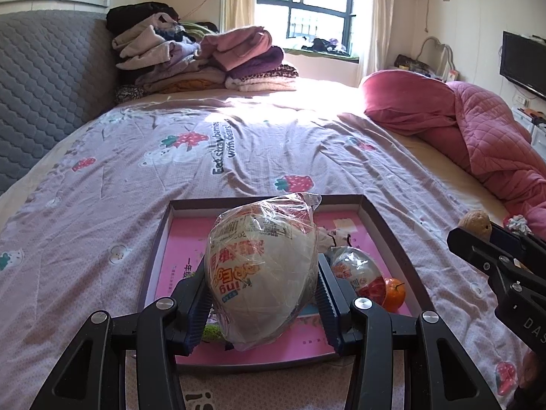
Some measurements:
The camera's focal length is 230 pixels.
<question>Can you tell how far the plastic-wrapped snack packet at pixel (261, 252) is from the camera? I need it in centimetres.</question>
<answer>about 8.0 centimetres</answer>
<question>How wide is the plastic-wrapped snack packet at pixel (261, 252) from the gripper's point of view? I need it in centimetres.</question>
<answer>about 4.4 centimetres</answer>
